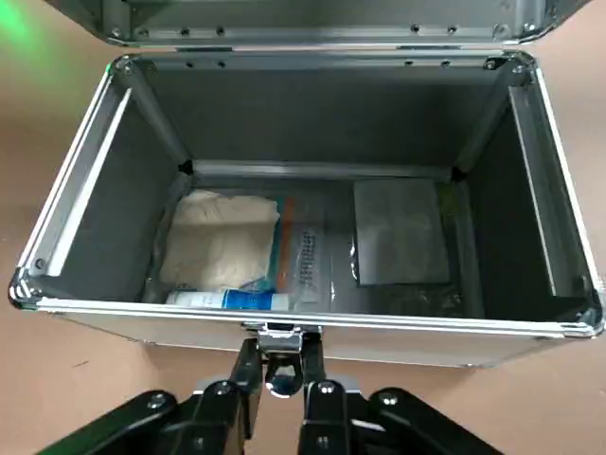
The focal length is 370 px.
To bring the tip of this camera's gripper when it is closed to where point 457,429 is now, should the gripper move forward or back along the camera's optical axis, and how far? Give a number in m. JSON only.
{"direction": "back", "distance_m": 0.066}

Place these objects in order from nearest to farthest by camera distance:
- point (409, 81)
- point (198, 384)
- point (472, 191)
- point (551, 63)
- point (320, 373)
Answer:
point (320, 373) → point (409, 81) → point (198, 384) → point (472, 191) → point (551, 63)

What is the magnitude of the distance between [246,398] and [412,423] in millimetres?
53

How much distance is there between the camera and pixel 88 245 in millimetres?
197

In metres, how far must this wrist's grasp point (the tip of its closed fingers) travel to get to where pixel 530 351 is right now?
0.113

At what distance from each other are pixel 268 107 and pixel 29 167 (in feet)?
0.866

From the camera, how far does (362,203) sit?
0.970 feet

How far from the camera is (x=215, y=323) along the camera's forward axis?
0.159 metres

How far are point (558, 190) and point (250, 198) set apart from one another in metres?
0.214

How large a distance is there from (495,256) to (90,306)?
0.729ft

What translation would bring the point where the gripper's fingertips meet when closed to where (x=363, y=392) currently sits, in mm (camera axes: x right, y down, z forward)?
(47, 54, 86)

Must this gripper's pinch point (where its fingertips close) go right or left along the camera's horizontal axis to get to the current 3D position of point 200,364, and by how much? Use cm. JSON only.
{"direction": "left", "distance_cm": 6.5}

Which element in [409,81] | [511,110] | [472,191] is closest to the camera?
[511,110]

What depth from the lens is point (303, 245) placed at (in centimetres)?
28.7

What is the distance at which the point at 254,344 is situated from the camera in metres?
0.146

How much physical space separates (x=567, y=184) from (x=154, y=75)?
0.241 meters

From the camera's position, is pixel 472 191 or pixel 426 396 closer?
pixel 426 396

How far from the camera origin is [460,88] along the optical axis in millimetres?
227

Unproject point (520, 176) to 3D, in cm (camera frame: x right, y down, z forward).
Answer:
(11.3, -2.7, 19.0)

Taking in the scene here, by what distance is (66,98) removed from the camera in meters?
0.396

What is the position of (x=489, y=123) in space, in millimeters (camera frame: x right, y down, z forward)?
(121, -69, 239)

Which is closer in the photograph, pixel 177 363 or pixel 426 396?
pixel 426 396

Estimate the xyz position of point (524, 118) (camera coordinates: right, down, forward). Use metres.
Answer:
(0.117, -0.059, 0.194)

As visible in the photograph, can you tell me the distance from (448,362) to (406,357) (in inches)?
1.12

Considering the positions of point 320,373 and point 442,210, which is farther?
point 442,210

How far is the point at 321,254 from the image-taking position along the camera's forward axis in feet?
0.927

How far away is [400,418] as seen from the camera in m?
0.094
